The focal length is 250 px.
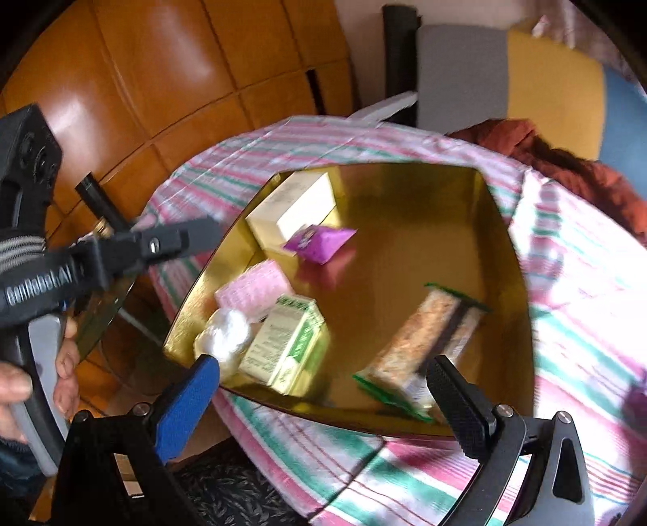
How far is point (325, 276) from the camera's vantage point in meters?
0.255

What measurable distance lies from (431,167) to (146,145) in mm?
853

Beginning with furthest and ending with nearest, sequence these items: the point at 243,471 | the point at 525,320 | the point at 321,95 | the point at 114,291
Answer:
the point at 321,95 > the point at 114,291 > the point at 243,471 > the point at 525,320

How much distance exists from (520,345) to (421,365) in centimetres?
7.6

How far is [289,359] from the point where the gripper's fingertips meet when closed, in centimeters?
5.6

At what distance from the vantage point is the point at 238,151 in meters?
0.620

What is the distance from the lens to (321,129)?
563 mm

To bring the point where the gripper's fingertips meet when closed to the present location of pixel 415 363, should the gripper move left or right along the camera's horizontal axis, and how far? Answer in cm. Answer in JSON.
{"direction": "right", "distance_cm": 6.0}

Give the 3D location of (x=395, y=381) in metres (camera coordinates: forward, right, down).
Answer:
(0.145, 0.046, 0.062)

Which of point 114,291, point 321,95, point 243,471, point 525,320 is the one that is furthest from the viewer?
point 321,95

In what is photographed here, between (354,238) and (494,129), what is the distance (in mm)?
483

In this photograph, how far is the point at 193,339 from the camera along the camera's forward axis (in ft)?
0.695

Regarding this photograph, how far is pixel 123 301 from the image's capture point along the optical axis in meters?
0.347

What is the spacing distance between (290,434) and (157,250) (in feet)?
0.519

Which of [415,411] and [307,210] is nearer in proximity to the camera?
[415,411]

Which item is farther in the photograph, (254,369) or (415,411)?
(254,369)

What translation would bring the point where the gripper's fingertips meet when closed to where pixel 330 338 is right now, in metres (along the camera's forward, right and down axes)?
(0.083, 0.005, 0.011)

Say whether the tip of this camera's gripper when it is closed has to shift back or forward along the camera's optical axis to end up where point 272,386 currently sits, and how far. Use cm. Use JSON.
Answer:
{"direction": "forward", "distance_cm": 3.2}

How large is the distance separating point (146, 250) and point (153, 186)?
84.2cm

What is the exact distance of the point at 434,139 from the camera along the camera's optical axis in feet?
1.311

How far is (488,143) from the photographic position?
0.399 meters

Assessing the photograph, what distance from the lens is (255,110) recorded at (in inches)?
32.52

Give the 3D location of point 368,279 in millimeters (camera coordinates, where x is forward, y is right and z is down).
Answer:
(239, 44, -4)

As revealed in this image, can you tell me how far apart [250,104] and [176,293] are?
89.9 centimetres

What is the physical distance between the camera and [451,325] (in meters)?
0.162

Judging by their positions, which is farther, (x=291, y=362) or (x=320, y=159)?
(x=320, y=159)

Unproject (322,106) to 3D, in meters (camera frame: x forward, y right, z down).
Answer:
(1.033, -0.002, -0.899)
